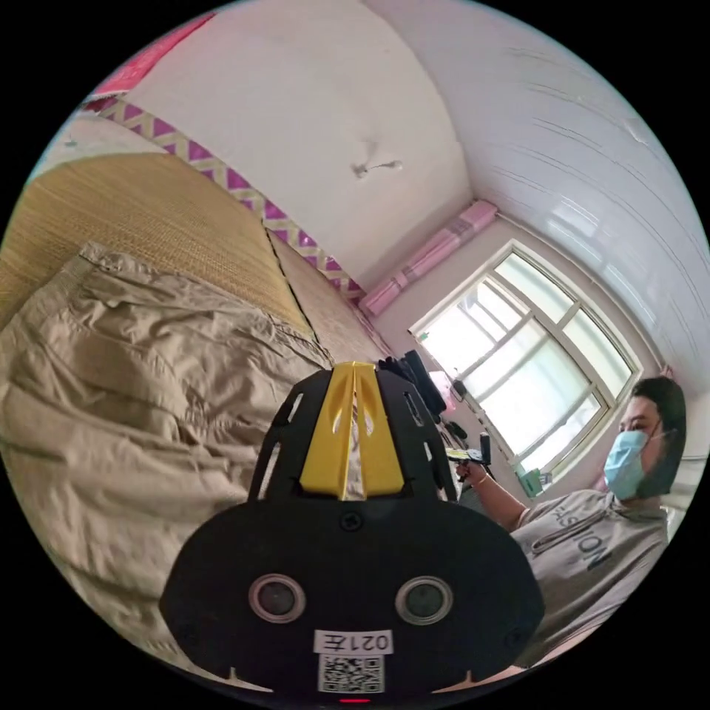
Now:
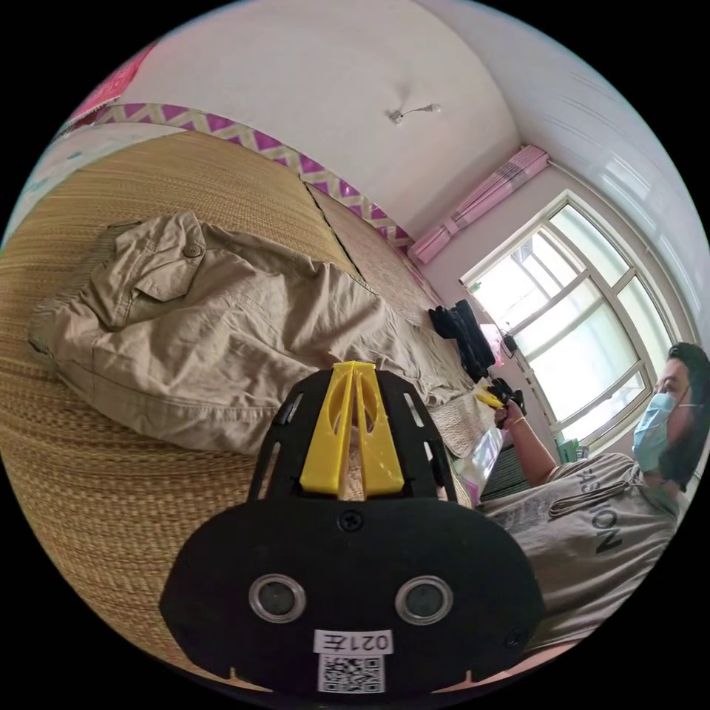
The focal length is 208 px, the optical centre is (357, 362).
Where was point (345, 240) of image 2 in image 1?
[299, 290]
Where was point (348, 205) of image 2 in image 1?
[305, 256]
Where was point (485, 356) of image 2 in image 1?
[436, 403]
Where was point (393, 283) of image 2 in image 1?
[343, 335]
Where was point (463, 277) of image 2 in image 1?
[412, 327]
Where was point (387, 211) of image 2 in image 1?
[341, 264]
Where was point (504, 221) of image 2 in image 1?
[451, 273]
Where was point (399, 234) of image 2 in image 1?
[352, 286]
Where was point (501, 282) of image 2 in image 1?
[448, 331]
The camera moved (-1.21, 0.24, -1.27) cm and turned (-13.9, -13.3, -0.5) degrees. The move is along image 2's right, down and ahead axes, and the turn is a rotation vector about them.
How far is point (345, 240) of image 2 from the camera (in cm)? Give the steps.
Same point in image 1: (299, 290)
Lens distortion: too large to triangulate
Depth by eye ≈ 120.3 cm
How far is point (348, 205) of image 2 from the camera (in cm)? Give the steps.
Same point in image 1: (305, 256)
Lens distortion: too large to triangulate
Depth by eye ≈ 231.8 cm
